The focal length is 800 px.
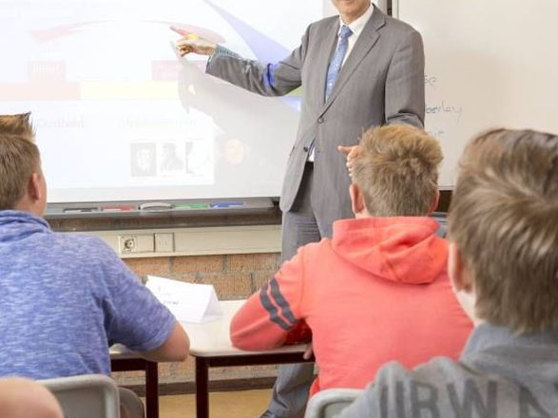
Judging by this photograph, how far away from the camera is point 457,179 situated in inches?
35.8

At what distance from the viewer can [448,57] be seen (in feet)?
11.0

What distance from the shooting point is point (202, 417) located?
205cm

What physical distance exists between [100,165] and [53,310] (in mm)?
1783

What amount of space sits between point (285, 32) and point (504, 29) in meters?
0.92

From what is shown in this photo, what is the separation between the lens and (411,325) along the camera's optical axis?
1.46 m

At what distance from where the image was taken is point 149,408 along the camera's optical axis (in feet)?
6.57

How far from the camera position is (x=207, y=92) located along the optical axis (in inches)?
126

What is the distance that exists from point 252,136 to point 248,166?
0.41 ft

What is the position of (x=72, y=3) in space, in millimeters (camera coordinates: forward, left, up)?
(3033, 800, 799)

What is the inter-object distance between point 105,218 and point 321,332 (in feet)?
6.20

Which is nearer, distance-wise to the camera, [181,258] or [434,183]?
[434,183]

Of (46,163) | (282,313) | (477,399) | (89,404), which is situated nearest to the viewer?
(477,399)

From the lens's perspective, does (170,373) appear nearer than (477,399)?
No

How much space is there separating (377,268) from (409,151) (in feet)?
1.29

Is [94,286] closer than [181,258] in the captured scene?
Yes

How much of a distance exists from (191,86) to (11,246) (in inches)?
73.2

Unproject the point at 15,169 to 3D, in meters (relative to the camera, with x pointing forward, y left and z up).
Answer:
(1.58, 0.53, 0.08)

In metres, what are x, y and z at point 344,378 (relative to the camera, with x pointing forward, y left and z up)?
(1.51, -0.12, -0.31)

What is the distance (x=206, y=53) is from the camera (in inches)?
124

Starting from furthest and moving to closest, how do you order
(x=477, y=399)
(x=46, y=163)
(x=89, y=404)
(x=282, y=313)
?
(x=46, y=163), (x=282, y=313), (x=89, y=404), (x=477, y=399)

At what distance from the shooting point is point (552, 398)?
0.79 metres

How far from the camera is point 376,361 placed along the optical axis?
1473mm
